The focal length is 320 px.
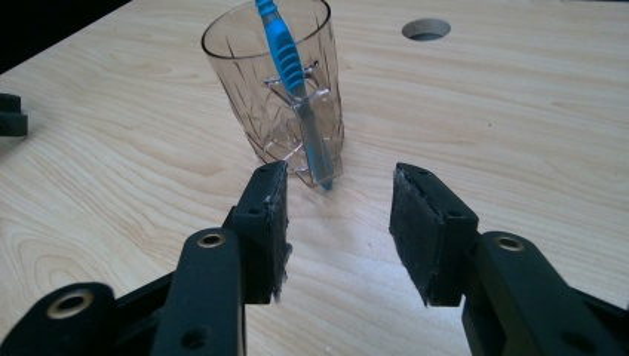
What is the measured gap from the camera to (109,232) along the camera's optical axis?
0.789 feet

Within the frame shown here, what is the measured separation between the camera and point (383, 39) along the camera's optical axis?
1.138ft

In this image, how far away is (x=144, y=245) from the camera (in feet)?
0.742

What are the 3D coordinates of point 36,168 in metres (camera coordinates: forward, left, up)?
(0.312, 0.270, 0.009)

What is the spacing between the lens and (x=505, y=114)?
0.797 ft

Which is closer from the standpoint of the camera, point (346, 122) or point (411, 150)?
point (411, 150)

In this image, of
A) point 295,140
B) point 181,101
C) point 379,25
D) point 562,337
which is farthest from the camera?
point 379,25

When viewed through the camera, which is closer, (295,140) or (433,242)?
(433,242)

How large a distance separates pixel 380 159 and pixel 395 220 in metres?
0.138

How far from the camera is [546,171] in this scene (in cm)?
20.5

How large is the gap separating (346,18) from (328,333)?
35.8cm

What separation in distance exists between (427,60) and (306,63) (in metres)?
0.184

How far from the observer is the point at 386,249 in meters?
0.191

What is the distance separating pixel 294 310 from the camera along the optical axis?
0.584 ft

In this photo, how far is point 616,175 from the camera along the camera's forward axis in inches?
7.67

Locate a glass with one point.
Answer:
[270,95]

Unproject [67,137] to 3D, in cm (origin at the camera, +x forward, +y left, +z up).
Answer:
(33.9, 26.1, 4.3)

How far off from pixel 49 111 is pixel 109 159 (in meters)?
0.162
